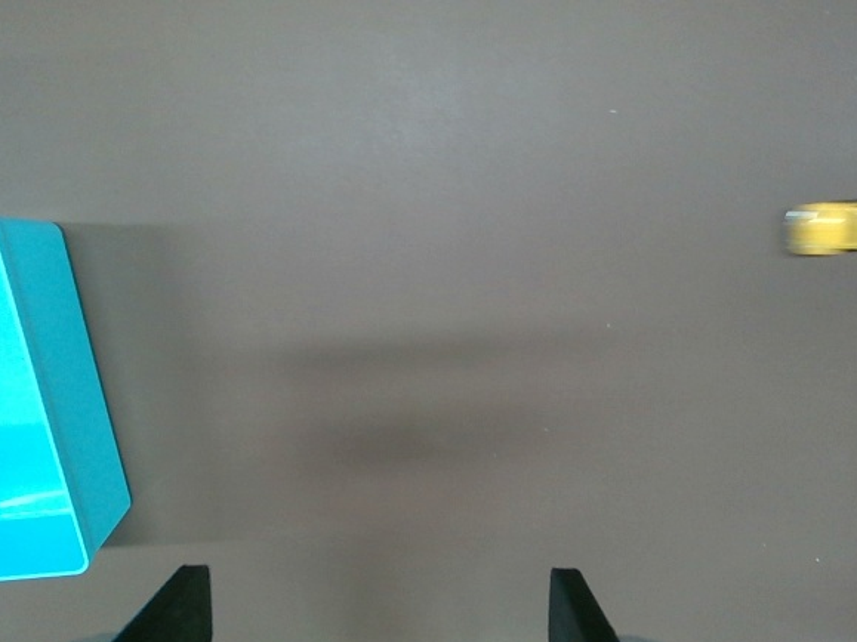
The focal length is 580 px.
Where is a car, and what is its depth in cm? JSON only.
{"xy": [844, 225], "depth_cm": 52.7}
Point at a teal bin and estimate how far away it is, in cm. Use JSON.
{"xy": [34, 488], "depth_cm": 60.8}
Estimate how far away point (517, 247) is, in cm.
53.7
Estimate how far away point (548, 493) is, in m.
0.606
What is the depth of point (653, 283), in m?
0.545
